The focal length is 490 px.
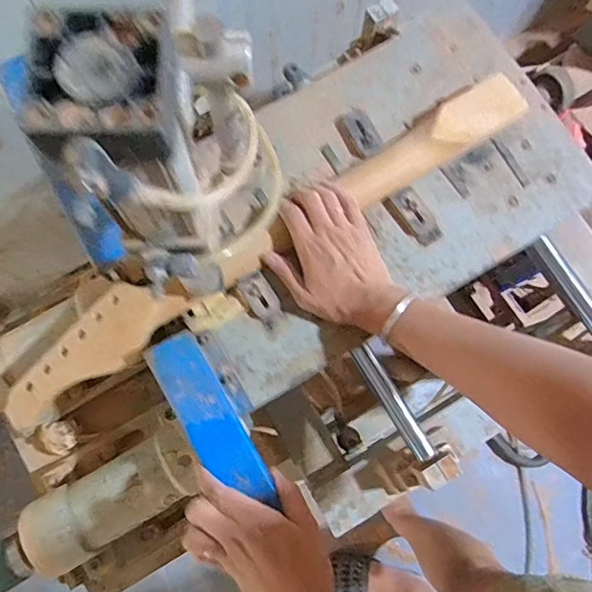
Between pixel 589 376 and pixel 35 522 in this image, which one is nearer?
pixel 589 376

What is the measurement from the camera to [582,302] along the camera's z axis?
59.5cm

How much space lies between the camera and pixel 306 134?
1.933 ft

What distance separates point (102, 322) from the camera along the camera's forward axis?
0.504 metres

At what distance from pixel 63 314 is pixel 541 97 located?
625 millimetres

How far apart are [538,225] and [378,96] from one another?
9.58 inches

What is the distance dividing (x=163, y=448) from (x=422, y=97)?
1.671ft

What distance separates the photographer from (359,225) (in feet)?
1.733

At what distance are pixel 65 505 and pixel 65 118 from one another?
0.450 m

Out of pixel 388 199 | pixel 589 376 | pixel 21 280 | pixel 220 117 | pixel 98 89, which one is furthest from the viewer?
pixel 21 280

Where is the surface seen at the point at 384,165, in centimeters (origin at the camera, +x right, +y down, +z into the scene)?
(10.1, -15.0, 57.9)

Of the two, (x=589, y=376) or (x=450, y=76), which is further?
(x=450, y=76)

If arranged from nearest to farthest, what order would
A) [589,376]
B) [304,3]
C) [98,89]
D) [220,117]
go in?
[98,89] → [589,376] → [220,117] → [304,3]

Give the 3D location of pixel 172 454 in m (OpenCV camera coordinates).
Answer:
(-0.133, 0.170, 0.514)

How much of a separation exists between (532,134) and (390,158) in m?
0.175

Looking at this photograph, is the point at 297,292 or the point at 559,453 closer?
the point at 559,453

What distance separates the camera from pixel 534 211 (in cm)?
58.3

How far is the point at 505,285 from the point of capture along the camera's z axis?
1.120m

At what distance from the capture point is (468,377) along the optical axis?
433 mm

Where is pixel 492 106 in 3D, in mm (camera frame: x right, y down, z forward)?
(222, -214, 575)

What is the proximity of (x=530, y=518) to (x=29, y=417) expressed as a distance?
124.2 centimetres

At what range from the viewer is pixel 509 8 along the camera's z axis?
109.7 cm

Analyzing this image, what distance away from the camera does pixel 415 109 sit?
0.603m
